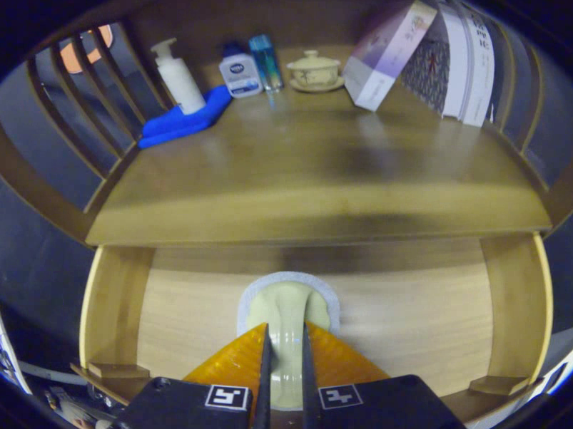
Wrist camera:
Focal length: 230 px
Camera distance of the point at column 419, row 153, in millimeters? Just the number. 197
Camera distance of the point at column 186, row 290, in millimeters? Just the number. 261
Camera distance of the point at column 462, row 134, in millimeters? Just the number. 210
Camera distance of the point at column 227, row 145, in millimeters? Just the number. 259
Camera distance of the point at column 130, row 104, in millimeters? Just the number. 276
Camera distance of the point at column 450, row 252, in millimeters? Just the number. 227
